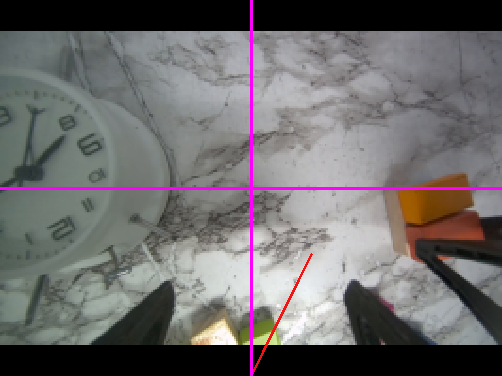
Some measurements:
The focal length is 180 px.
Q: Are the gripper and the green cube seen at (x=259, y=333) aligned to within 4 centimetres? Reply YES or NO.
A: NO
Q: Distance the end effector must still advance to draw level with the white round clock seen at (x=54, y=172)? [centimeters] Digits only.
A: 3.2
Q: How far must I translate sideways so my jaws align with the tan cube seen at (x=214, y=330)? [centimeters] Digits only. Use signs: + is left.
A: 3.3
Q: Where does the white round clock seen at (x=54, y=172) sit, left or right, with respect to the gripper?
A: left
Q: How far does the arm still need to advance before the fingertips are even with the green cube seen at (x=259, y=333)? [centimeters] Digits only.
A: 1.8
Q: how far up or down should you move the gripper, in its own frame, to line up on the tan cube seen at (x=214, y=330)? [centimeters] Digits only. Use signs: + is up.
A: -6.2
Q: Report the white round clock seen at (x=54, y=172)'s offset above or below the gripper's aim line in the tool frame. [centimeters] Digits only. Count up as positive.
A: 5.3
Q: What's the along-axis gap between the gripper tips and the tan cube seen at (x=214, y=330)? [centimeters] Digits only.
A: 1.5
